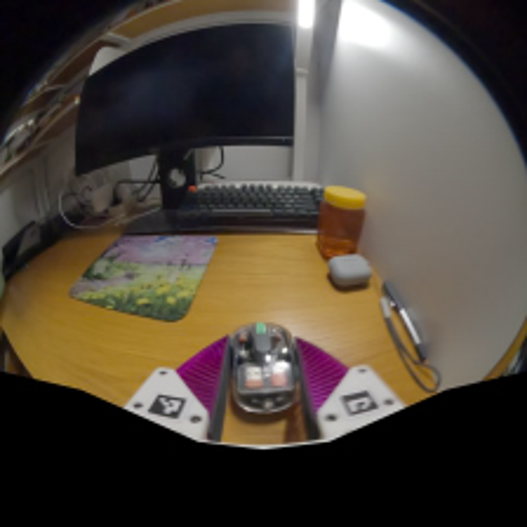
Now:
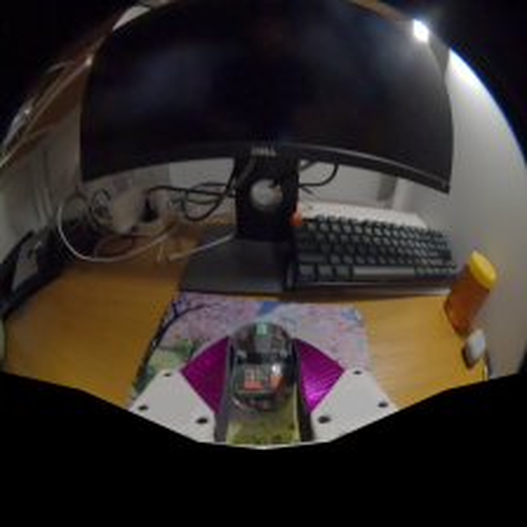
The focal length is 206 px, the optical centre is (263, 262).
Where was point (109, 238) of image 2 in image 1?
[89, 218]
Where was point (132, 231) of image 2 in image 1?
[104, 213]
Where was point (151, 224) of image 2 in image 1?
[116, 208]
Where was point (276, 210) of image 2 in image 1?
[181, 187]
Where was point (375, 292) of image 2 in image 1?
[238, 229]
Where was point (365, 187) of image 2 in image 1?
[272, 169]
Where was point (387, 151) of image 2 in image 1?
[223, 132]
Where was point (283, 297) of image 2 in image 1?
[173, 232]
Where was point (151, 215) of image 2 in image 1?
[117, 201]
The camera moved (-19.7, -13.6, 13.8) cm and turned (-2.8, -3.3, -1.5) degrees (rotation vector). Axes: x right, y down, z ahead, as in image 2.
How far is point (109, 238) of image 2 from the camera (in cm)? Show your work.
In image 1: (89, 218)
Lens distortion: too large to triangulate
Depth ≈ 41.1 cm
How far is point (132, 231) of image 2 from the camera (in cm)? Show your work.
In image 1: (104, 213)
Lens distortion: too large to triangulate
Depth ≈ 40.5 cm
